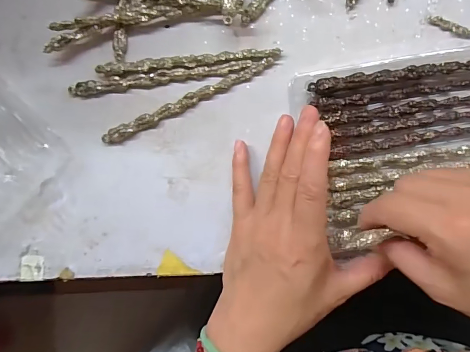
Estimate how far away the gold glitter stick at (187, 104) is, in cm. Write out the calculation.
Edge pixels: (103, 142), (276, 61)
Actual span ≈ 15.9 cm
Span in the image = √((276 - 103)² + (142 - 61)²) = 191 px
Focal length ≈ 380 px
Depth = focal length · actual span / span in the image = 380 · 15.9 / 191 = 31.6 cm
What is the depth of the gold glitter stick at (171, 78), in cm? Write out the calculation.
Edge pixels: (68, 91), (251, 65)
Actual span ≈ 15.4 cm
Span in the image = √((251 - 68)² + (91 - 65)²) = 185 px
Depth = focal length · actual span / span in the image = 380 · 15.4 / 185 = 31.6 cm
